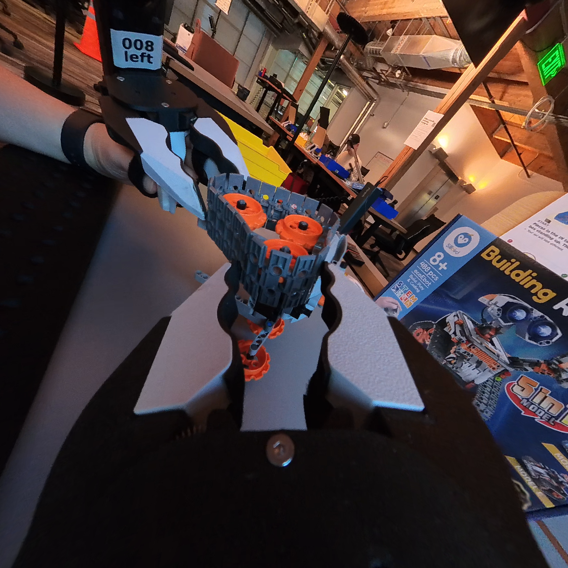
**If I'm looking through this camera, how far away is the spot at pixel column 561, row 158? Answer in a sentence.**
The spot at pixel column 561, row 158 sits 411 cm from the camera.

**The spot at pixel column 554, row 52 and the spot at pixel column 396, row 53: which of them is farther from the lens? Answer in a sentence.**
Given the spot at pixel column 554, row 52 and the spot at pixel column 396, row 53, the farther one from the lens is the spot at pixel column 396, row 53.

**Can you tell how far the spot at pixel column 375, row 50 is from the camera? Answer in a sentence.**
The spot at pixel column 375, row 50 has a depth from the camera of 465 cm.

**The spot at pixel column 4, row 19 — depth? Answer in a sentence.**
The distance between the lens and the spot at pixel column 4, row 19 is 255 cm.

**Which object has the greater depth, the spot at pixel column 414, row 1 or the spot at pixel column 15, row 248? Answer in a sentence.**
Of the spot at pixel column 414, row 1 and the spot at pixel column 15, row 248, the one farther from the camera is the spot at pixel column 414, row 1.

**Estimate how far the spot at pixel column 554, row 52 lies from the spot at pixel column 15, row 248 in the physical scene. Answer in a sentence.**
Taking depth into account, the spot at pixel column 15, row 248 and the spot at pixel column 554, row 52 are 481 cm apart.

